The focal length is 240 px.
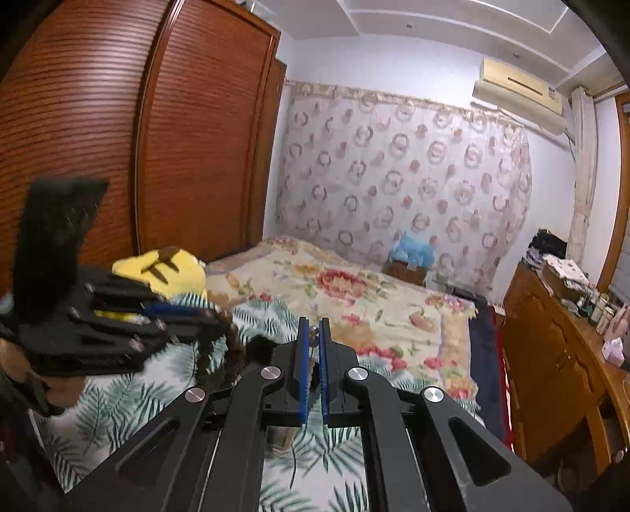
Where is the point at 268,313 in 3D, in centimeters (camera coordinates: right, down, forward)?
(-15.1, 15.9, 79.2)

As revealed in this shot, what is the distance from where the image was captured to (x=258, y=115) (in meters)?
1.15

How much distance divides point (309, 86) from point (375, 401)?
2483mm

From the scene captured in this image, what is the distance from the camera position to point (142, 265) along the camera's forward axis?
0.64 meters

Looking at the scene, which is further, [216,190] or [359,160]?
[359,160]

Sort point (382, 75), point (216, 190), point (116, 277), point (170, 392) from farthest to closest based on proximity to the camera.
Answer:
point (382, 75) > point (216, 190) > point (170, 392) > point (116, 277)

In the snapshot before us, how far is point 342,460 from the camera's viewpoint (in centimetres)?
23.3

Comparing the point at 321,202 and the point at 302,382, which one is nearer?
the point at 302,382

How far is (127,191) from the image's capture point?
703mm

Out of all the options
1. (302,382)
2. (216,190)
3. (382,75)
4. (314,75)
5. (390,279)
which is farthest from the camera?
(314,75)

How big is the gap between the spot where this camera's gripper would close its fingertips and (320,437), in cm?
23.4

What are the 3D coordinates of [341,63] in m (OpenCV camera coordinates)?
(0.256, -1.869, 1.653)

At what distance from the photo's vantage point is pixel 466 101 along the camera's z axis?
134.9 cm

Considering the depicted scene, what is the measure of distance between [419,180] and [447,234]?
50.5 cm

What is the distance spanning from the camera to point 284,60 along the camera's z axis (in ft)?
5.87

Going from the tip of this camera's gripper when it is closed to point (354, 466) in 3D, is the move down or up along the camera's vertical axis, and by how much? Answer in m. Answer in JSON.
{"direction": "down", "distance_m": 0.217}

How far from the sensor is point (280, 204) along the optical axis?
2.36 meters

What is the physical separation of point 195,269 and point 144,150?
51.0 centimetres

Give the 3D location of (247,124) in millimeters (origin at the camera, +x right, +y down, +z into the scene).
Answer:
(-360, -772, 1127)

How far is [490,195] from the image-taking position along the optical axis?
1.51 metres

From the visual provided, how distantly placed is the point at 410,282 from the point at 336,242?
790 millimetres

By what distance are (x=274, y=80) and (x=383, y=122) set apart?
1.03m

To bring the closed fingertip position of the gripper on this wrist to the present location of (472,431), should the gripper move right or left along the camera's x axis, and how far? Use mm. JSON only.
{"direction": "right", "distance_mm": 46}

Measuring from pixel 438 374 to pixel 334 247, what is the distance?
1667 mm

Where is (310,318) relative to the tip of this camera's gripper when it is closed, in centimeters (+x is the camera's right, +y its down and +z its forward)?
(-1.5, 17.2, 81.9)

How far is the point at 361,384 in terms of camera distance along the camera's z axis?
7.3 centimetres
